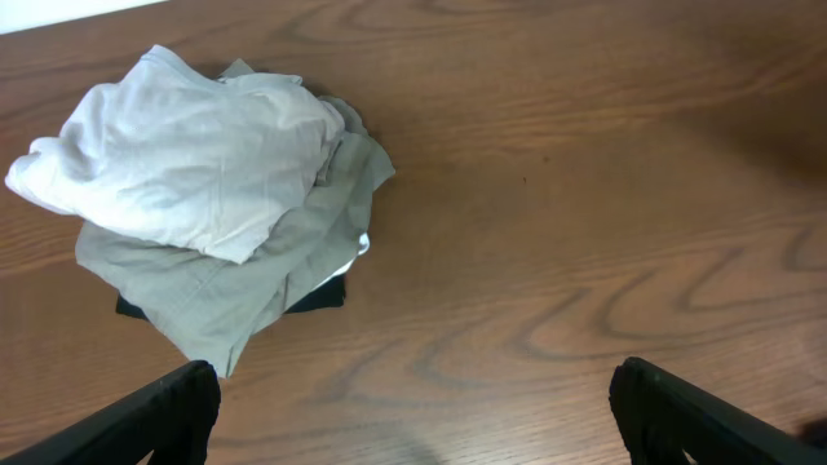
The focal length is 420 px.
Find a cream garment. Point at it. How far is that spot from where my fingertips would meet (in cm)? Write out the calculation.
Where the fingertips would meet: pixel (412, 381), depth ≈ 9.5 cm
Cream garment: pixel (185, 156), depth ≈ 33.7 cm
Forward = object depth - fingertip depth = 33.7 - 9.5 = 24.2 cm
Right of the fingertips ≈ -18.6 cm
Down from the fingertips ≈ -9.5 cm
Total distance = √(forward² + right² + down²) = √(24.2² + (-18.6)² + (-9.5)²) = 32.0 cm
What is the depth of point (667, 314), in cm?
46.9
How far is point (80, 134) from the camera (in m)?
0.34
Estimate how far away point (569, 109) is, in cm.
53.8
